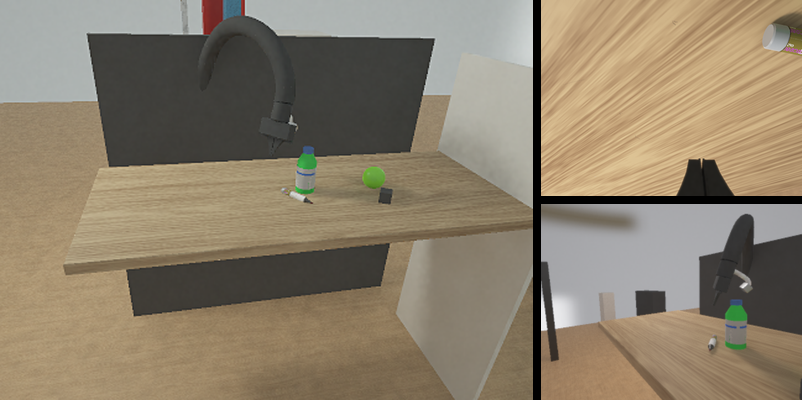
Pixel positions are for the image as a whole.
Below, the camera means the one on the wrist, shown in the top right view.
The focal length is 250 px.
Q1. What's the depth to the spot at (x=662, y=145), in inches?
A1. 11.4 in

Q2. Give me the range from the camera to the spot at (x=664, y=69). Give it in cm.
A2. 20.1 cm

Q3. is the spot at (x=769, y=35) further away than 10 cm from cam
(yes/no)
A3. yes

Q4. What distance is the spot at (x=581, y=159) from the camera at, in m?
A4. 0.330 m

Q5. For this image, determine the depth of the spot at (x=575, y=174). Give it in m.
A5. 0.366 m

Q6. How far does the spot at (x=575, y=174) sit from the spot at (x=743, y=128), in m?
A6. 0.259 m

